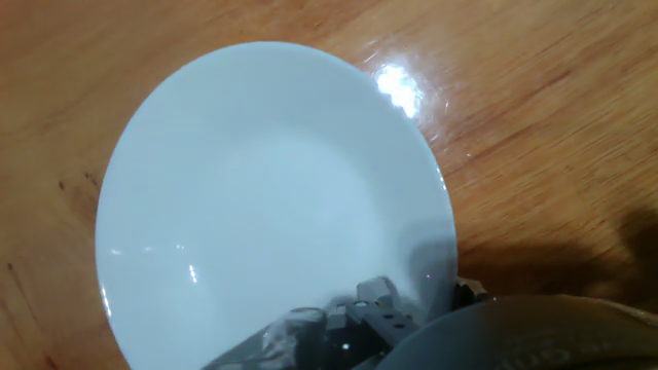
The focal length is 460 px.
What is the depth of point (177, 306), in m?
0.248
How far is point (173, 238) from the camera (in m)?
0.251
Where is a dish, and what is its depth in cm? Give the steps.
Location: (275, 201)
Edge pixels: (95, 233), (434, 159)
Apparent size = √((434 − 95)² + (233 − 159)²) = 347 px
Actual size ≈ 17.9 cm
Distance from the camera = focal length × actual size ÷ apparent size = 460 × 17.9 ÷ 347 = 23.7 cm
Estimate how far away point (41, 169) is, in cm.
30.3
